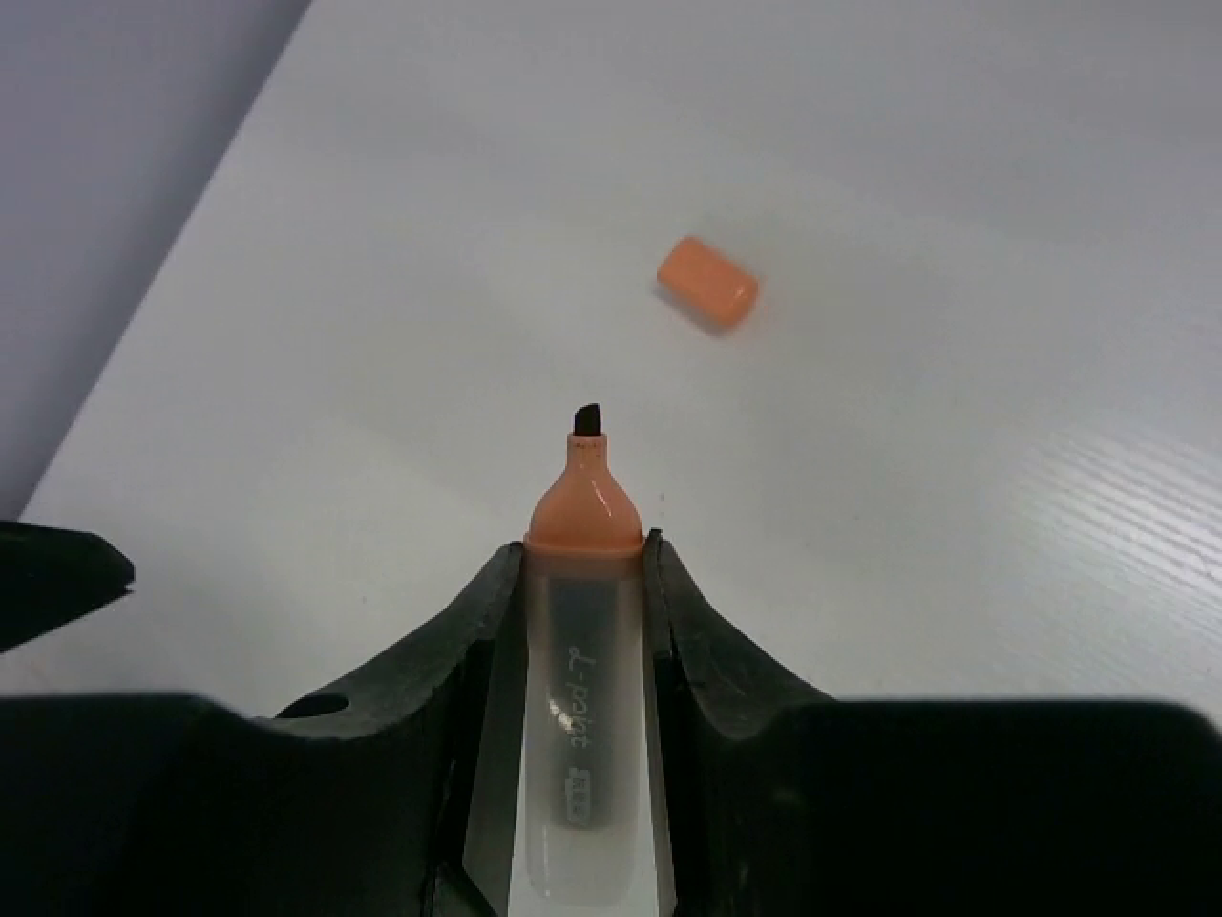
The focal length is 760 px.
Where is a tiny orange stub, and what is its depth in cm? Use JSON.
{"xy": [707, 281], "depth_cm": 30.4}
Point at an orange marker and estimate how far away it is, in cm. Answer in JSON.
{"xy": [583, 539], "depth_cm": 13.5}
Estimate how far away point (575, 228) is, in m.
0.352
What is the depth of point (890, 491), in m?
0.278
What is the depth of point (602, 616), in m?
0.139
